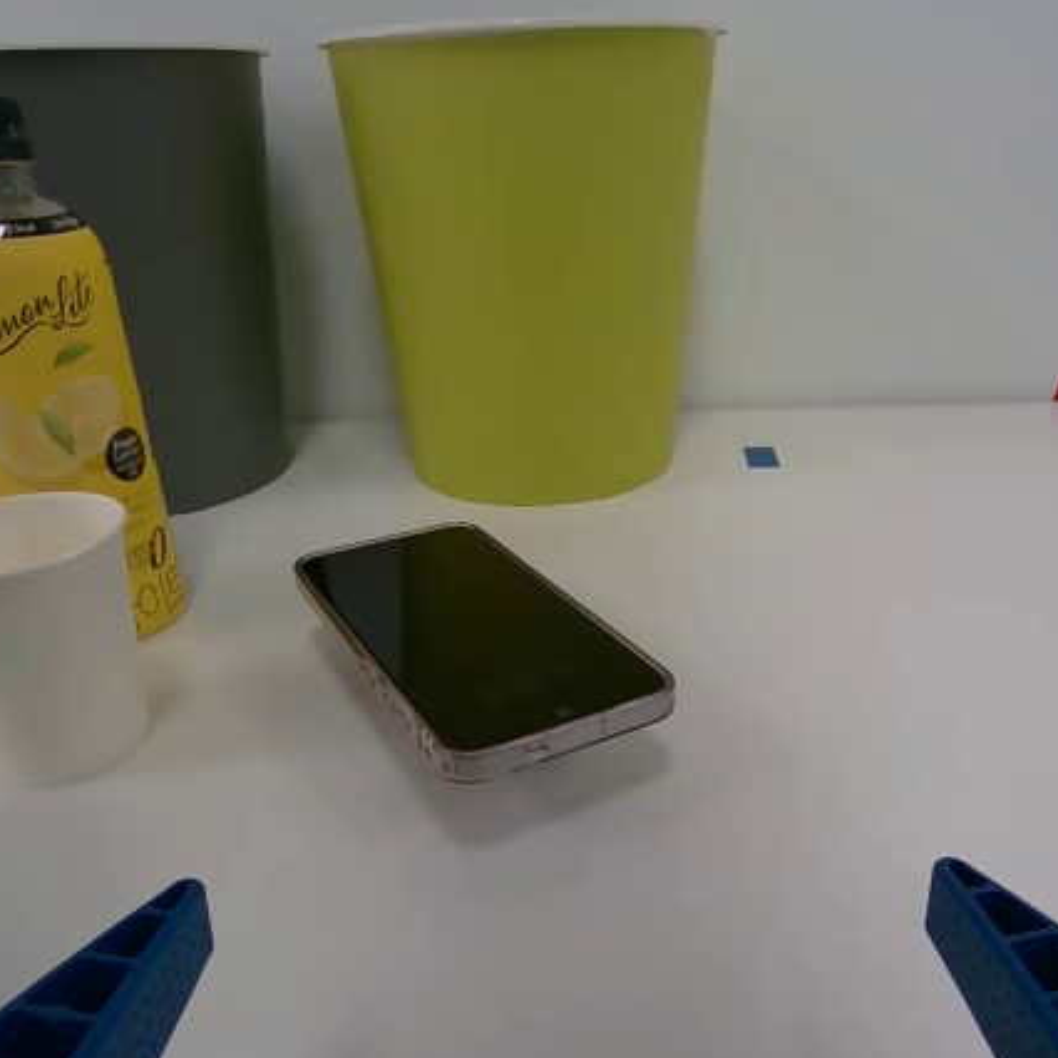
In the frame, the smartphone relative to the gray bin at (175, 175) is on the right.
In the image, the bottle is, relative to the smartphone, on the left.
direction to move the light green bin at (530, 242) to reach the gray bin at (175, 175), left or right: left
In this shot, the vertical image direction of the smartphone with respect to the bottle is down.
